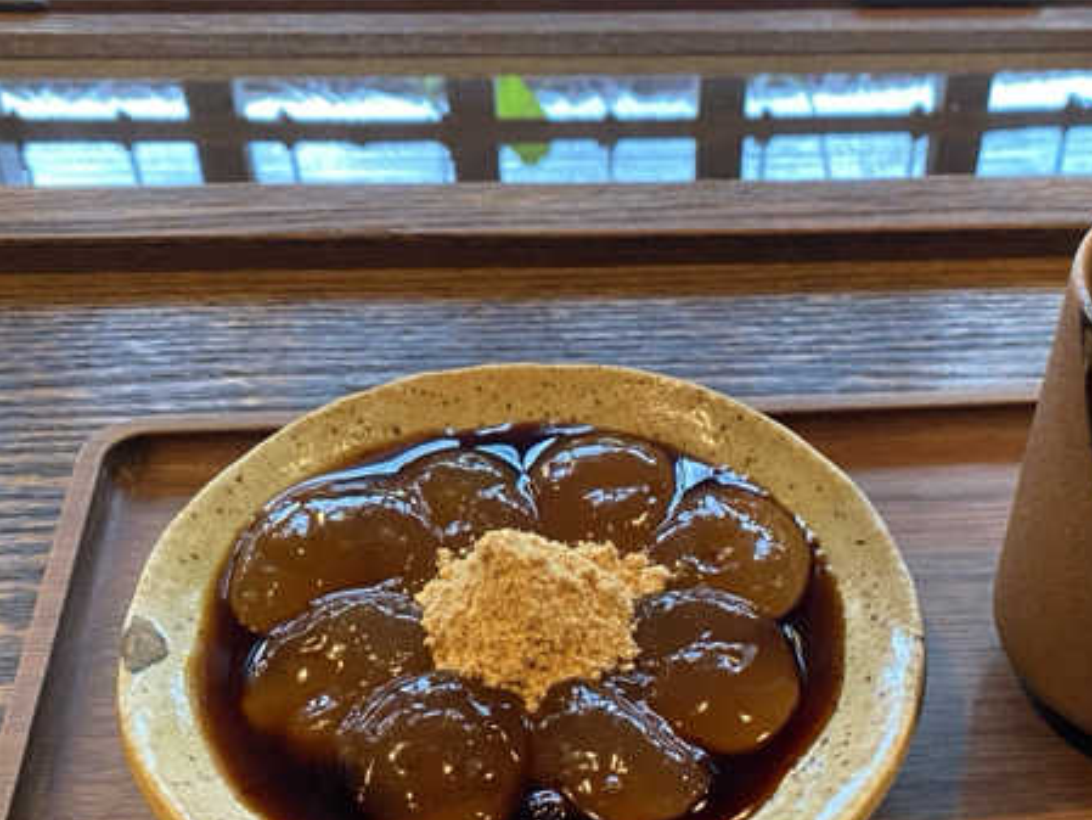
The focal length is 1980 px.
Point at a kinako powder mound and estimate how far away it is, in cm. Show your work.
Location: (533, 611)
Opposite edges: (424, 621), (665, 587)
Size in the image = √((665 - 424)² + (621 - 587)²) = 243 px
Physical size ≈ 4.7 cm
Depth = focal length × physical size / size in the image = 1980 × 4.7 / 243 = 38.3 cm
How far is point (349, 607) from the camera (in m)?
0.385
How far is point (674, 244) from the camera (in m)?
0.544
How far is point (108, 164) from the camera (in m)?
0.557
